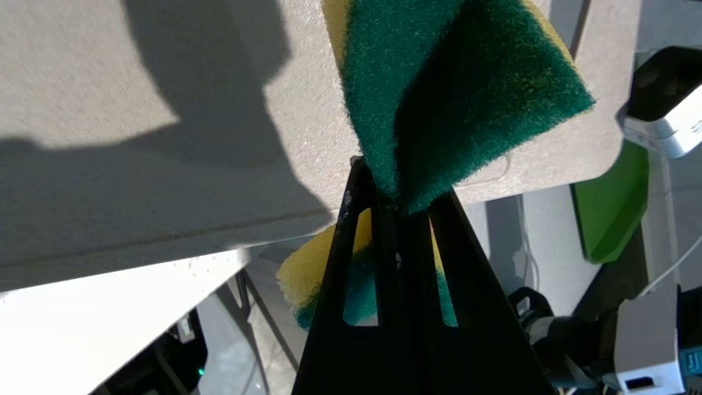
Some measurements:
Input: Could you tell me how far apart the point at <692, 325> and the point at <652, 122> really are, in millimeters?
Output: It's about 359mm.
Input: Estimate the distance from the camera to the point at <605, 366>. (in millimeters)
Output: Roughly 548mm.
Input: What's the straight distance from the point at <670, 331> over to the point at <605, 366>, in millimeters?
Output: I get 84mm.
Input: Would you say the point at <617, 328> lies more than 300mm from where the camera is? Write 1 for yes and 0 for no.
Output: 1
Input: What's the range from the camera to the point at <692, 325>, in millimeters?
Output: About 487mm.
